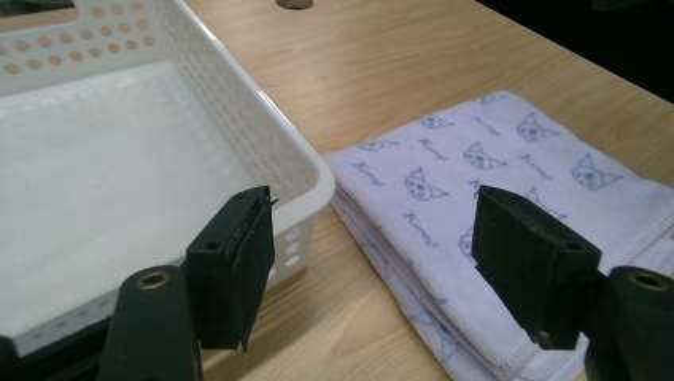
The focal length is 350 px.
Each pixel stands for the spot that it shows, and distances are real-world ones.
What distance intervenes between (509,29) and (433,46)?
0.133 meters

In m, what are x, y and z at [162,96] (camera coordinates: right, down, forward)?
(-0.151, -0.082, 0.300)

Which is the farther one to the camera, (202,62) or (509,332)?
(202,62)

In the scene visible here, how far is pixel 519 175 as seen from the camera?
0.792 feet

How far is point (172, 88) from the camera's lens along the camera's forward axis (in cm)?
30.8

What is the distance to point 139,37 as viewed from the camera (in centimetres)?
30.8

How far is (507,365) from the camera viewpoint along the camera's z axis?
155mm

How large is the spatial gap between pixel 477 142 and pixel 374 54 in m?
0.175

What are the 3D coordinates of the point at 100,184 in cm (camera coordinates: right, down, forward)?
(-16.2, -0.3, 23.5)

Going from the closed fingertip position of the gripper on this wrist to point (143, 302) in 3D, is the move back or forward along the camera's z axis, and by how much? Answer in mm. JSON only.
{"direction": "back", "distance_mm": 54}

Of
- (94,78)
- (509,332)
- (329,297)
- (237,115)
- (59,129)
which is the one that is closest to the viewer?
(509,332)

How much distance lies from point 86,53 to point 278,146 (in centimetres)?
23.5

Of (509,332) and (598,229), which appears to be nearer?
(509,332)

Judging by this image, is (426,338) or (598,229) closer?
(426,338)

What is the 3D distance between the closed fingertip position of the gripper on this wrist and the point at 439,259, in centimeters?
9.3

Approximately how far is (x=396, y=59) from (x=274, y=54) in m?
0.132

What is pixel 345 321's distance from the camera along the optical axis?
19.3cm

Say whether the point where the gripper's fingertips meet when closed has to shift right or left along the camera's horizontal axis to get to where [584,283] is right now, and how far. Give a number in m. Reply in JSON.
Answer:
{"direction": "right", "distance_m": 0.037}

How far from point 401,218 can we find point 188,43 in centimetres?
20.4

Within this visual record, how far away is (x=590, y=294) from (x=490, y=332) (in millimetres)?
113

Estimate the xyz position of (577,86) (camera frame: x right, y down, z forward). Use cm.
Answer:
(26.4, -11.3, 37.2)

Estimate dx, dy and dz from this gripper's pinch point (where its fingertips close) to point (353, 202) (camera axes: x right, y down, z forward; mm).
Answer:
(1, 1, 110)

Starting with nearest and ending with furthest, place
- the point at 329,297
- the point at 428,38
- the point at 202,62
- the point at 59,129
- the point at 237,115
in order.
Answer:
the point at 329,297 → the point at 237,115 → the point at 202,62 → the point at 59,129 → the point at 428,38

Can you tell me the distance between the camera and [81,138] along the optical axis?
26.0 centimetres

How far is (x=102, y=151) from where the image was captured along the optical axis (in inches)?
10.01

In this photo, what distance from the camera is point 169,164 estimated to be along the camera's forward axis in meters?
0.253

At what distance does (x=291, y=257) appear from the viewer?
185 mm
